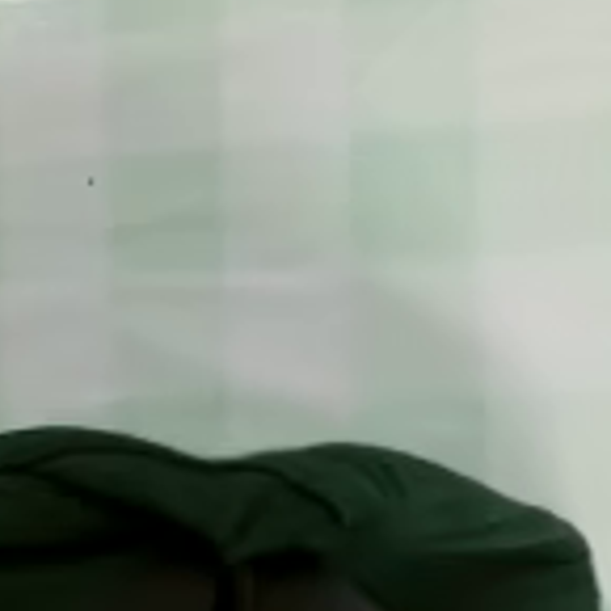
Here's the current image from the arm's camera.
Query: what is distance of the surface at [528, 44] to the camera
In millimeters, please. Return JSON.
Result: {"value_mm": 295}
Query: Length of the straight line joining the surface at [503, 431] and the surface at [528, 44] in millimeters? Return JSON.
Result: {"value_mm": 115}
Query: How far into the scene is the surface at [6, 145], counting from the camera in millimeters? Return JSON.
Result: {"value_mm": 320}
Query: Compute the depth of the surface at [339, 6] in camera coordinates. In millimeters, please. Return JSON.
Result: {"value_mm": 306}
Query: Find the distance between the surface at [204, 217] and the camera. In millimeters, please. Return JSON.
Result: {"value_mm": 309}
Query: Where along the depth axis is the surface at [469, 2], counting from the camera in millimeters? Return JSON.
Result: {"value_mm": 300}
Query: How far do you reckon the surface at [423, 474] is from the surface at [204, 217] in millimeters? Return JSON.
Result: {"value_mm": 106}
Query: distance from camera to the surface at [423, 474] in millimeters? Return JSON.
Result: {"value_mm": 296}
